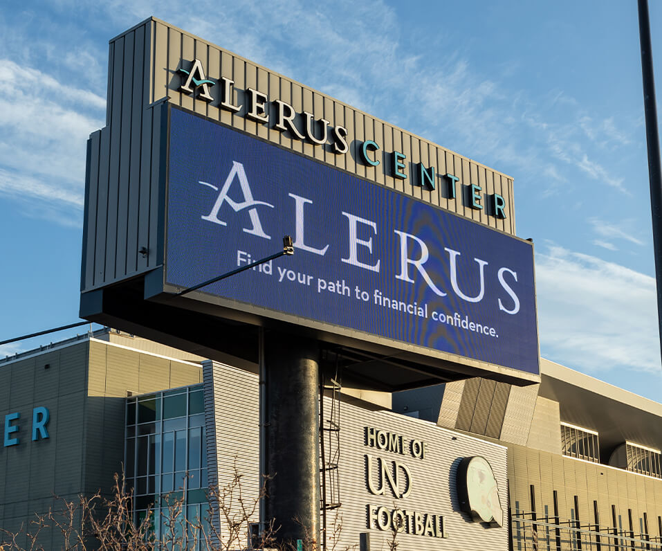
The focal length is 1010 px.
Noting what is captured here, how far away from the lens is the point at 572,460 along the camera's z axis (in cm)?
5056

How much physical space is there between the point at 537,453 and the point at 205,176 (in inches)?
1231

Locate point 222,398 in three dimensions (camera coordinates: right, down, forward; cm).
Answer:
(-293, 331, 2736)

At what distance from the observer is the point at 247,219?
21.3m

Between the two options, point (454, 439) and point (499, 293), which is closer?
point (499, 293)

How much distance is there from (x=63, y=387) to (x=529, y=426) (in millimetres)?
21551

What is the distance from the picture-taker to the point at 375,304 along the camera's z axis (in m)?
23.4

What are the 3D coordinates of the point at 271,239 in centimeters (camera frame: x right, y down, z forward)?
(-127, -77, 2159)

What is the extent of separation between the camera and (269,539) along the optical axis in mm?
19281

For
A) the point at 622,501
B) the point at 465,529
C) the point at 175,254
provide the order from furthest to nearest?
1. the point at 622,501
2. the point at 465,529
3. the point at 175,254

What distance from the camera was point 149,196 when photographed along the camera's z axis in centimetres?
2034

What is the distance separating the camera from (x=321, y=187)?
2300 cm

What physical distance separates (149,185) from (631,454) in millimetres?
51031

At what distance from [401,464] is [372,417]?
216cm

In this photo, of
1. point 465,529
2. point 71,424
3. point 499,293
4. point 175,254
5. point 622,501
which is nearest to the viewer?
point 175,254

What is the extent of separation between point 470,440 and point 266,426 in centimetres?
1402

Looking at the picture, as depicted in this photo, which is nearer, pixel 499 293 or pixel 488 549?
pixel 499 293

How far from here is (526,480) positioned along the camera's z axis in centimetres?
4631

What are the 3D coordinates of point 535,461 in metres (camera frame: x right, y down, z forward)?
(9.53, 8.68, 47.41)

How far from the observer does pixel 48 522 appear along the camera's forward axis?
38656 millimetres

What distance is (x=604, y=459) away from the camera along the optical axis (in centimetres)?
6469

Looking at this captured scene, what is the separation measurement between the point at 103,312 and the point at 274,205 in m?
4.27
